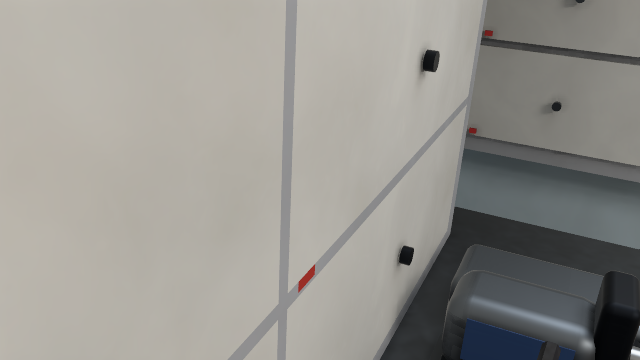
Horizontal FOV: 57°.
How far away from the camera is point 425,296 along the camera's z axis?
154.4 cm

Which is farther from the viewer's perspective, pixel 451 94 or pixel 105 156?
pixel 451 94

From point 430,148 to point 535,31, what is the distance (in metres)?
1.254

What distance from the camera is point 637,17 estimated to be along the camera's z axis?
2.147 m

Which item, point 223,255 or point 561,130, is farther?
point 561,130

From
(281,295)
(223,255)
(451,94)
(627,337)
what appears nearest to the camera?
(223,255)

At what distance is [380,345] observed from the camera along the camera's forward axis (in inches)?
50.91

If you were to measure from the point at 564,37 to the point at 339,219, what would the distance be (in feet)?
5.843

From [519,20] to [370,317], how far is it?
1613 millimetres

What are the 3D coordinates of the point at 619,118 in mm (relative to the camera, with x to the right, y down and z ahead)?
(1154, -237, 2291)

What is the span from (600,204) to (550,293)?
165.1 centimetres

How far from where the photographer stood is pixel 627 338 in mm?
1085

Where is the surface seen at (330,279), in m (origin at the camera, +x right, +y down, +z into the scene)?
(0.016, 0.148, 0.884)

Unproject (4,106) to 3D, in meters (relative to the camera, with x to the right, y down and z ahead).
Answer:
(-0.169, -0.039, 0.319)

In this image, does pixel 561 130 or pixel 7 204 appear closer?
pixel 7 204

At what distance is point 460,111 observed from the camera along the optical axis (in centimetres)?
156.4

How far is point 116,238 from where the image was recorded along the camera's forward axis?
0.425m

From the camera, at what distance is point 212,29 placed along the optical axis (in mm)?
477

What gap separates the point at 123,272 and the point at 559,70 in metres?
2.225

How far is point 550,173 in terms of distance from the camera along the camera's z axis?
8.952 ft

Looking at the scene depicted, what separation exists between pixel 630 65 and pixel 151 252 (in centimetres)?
222.1

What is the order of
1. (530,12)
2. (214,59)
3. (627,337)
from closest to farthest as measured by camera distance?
(214,59)
(627,337)
(530,12)

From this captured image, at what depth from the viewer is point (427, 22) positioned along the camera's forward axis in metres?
1.070
